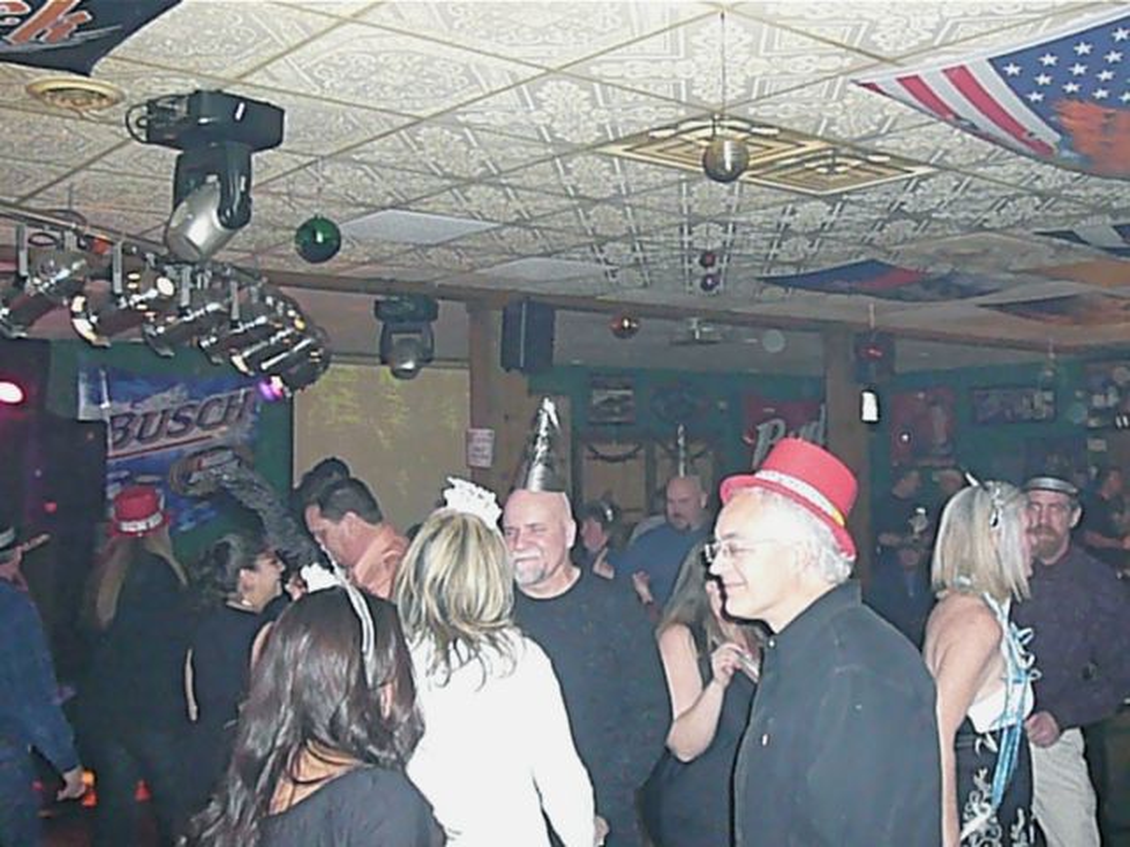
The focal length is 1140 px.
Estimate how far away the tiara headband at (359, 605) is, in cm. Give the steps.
Edge pixels: (299, 570), (374, 685)
Actual size ≈ 18.9 cm
Size in the image = sqrt((374 - 299)^2 + (685 - 570)^2) = 137 px
Depth = focal length * actual size / size in the image = 1140 * 18.9 / 137 = 157.3 cm
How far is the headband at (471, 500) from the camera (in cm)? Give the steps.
Edge pixels: (443, 488), (501, 514)
Actual size ≈ 11.9 cm
Size in the image = sqrt((501 - 443)^2 + (514 - 488)^2) = 64 px
Depth = focal length * actual size / size in the image = 1140 * 11.9 / 64 = 212.0 cm
